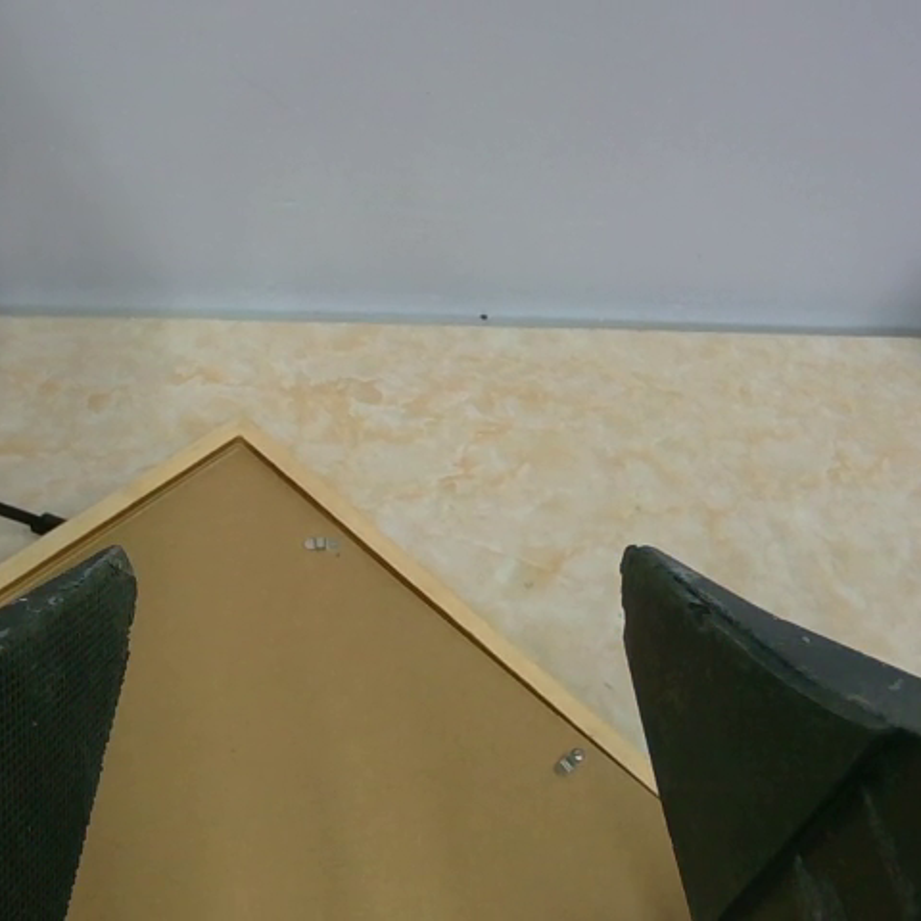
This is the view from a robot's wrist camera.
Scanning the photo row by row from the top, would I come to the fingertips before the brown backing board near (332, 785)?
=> yes
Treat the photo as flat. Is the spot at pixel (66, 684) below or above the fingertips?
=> below
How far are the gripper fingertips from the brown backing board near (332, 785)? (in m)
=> 0.342
